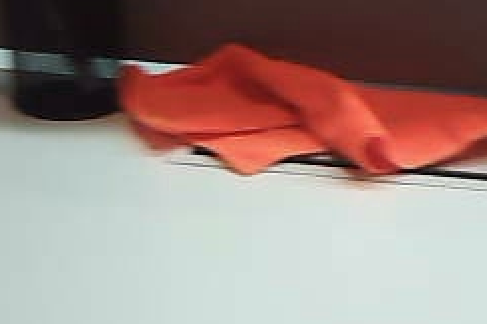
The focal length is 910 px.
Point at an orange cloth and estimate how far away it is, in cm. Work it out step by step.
Location: (254, 107)
Endpoints: (119, 82), (457, 154)
Span in the image = √((457 - 119)² + (154 - 82)²) = 346 px
Physical span ≈ 25.8 cm
Depth = focal length × physical span / span in the image = 910 × 25.8 / 346 = 67.9 cm
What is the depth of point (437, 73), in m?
0.71
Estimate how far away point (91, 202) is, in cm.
55.0
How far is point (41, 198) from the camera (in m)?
0.55
